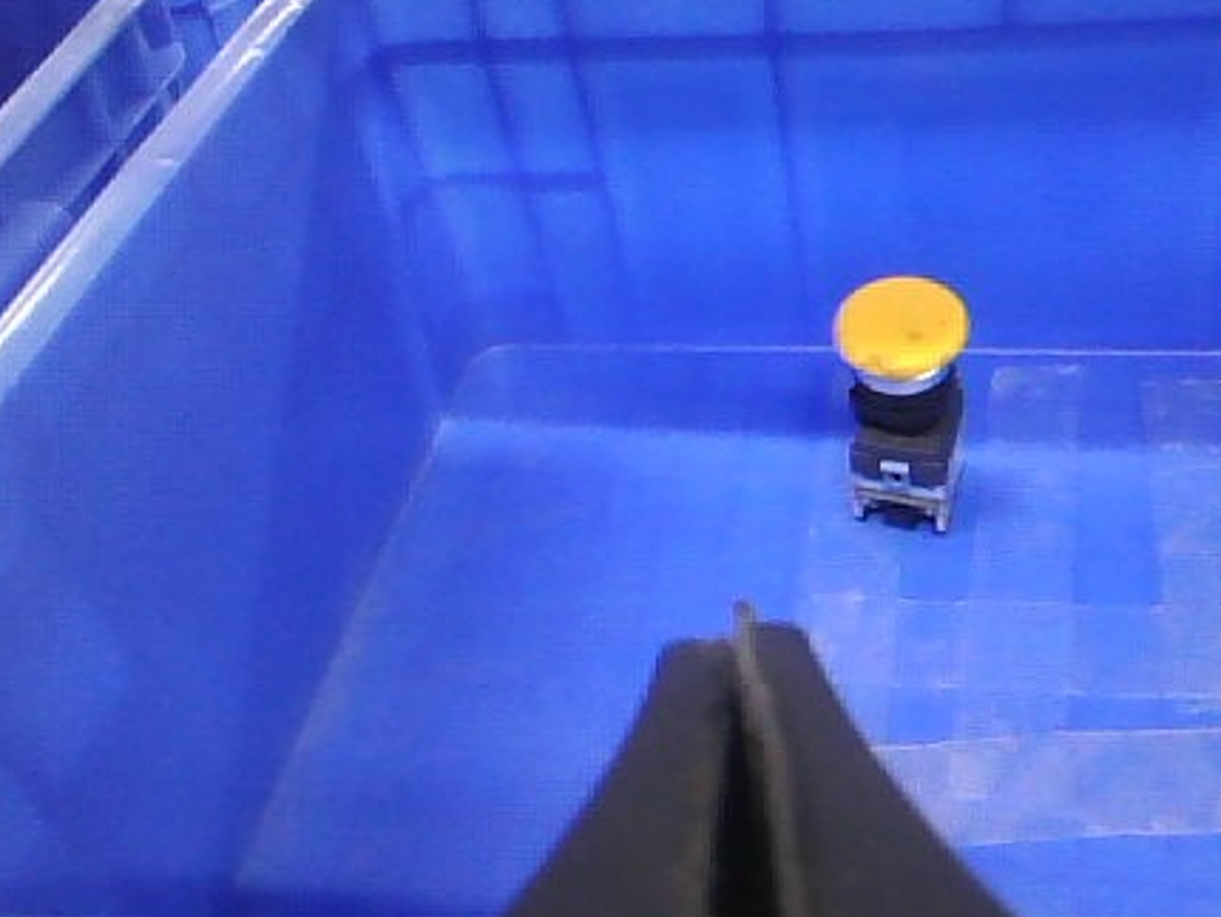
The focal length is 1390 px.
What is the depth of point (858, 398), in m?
0.411
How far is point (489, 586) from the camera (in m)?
0.449
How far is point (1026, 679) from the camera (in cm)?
40.2
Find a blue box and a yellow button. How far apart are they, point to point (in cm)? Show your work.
Blue box: at (242, 617), depth ≈ 38.0 cm
Yellow button: at (904, 325), depth ≈ 39.7 cm
Difference in the image plane ≈ 19.8 cm
Depth difference = 39.7 − 38.0 = 1.7 cm
Distance = √(difference in the image plane² + depth difference²) = √(19.8² + 1.7²) = 19.9 cm
